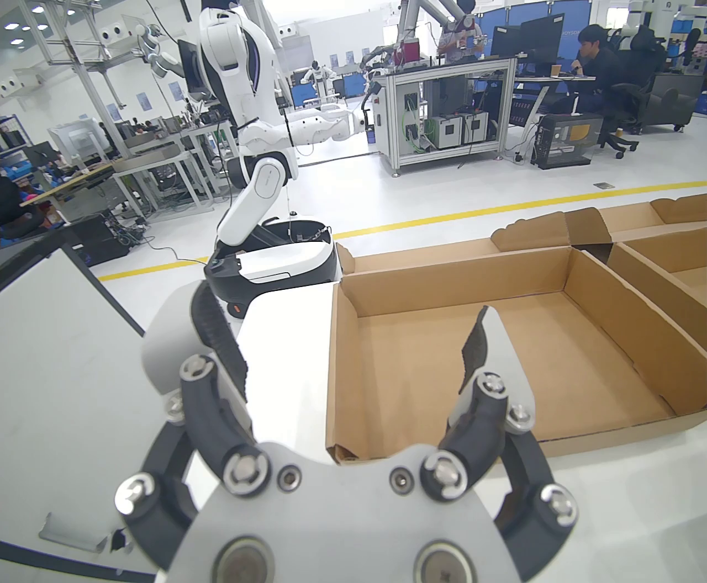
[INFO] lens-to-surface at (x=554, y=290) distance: 0.4 m.
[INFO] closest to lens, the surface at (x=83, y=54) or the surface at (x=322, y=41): The surface at (x=83, y=54).
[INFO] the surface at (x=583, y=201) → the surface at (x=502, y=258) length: 2.4 m.
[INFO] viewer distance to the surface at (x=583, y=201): 1.9 m.
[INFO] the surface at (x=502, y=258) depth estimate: 0.3 m.
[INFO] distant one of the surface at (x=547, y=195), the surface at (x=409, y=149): The surface at (x=409, y=149).
